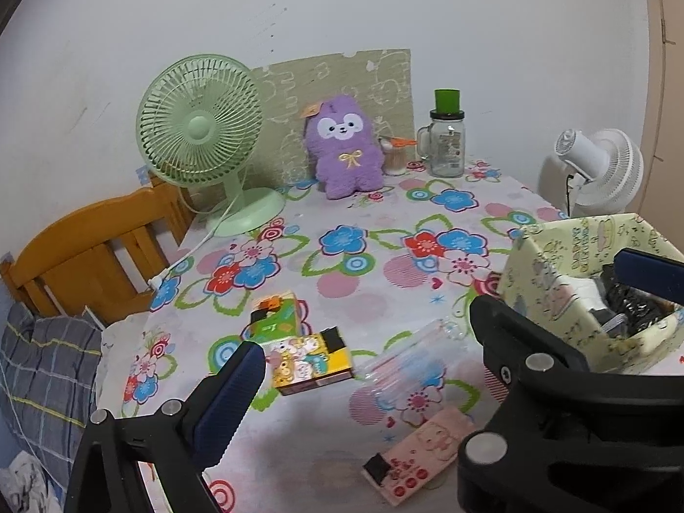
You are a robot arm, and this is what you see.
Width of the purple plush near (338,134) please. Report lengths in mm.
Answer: 123 millimeters.
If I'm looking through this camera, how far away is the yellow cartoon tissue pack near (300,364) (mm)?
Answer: 249 millimeters.
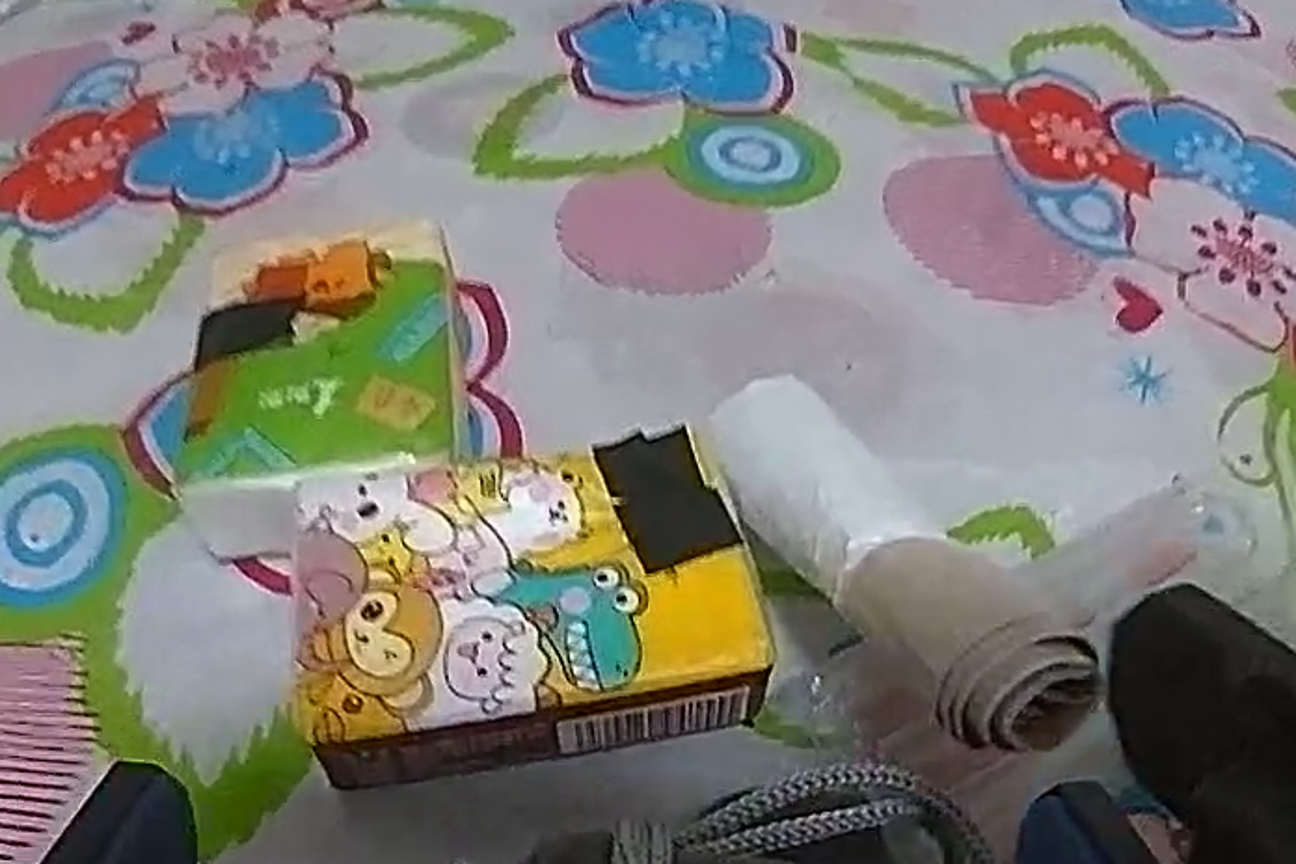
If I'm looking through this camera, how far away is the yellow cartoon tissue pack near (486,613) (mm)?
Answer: 176 millimeters.
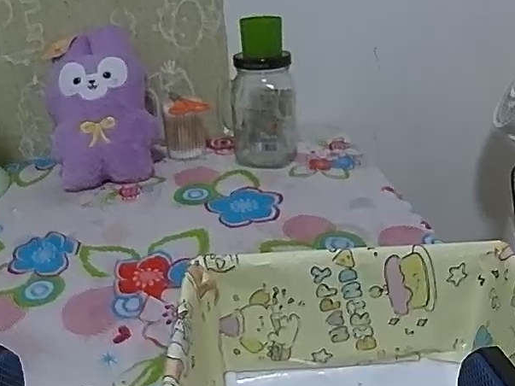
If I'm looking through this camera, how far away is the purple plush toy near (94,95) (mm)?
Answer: 626 millimeters.
